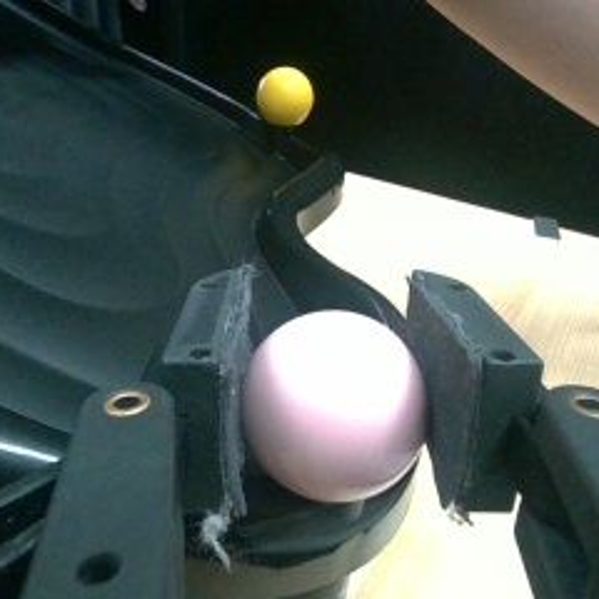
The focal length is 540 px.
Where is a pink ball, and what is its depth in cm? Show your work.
Pixel: (333, 385)
Endpoints: (334, 313), (334, 500)
Span in pixels = 500 - 313 = 187 px
True span ≈ 3.3 cm
Distance from the camera = focal length × true span / span in pixels = 540 × 3.3 / 187 = 9.5 cm
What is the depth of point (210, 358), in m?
0.078
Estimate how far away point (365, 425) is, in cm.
8.7
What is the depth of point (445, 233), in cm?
47.7
